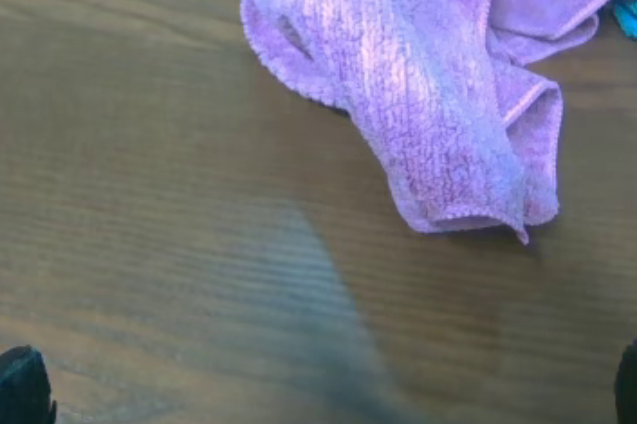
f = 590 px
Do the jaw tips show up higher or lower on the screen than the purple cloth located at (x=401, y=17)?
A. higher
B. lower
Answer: B. lower
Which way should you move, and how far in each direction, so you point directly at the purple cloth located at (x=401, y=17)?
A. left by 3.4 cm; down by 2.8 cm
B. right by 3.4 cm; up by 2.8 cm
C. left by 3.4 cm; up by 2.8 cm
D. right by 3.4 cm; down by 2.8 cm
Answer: B. right by 3.4 cm; up by 2.8 cm
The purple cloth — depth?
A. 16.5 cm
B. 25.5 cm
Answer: B. 25.5 cm
